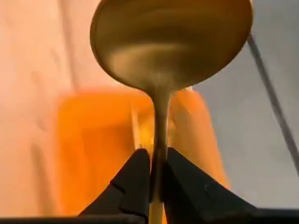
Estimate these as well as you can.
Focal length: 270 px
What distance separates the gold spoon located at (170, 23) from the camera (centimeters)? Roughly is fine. 9 centimetres.
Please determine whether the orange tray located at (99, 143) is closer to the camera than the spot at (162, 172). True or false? False.
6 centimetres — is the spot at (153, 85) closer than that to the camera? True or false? False.
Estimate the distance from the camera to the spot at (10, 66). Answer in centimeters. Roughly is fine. 24 centimetres.
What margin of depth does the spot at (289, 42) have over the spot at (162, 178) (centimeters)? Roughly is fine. 190 centimetres.
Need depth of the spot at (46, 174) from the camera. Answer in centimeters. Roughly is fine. 23 centimetres.
